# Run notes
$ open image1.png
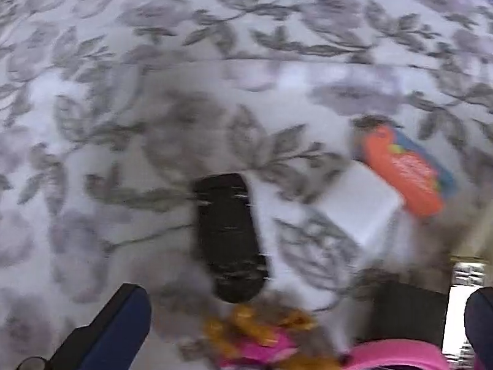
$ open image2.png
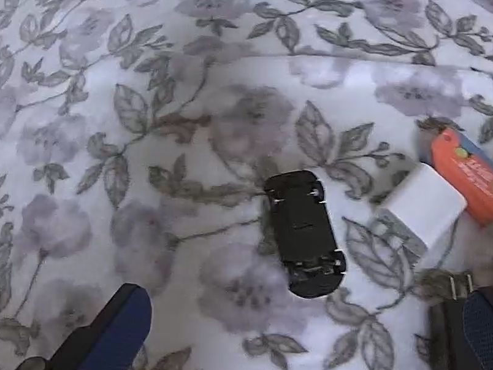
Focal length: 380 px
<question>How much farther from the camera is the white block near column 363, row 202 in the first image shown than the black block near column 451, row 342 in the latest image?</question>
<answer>0.037 m</answer>
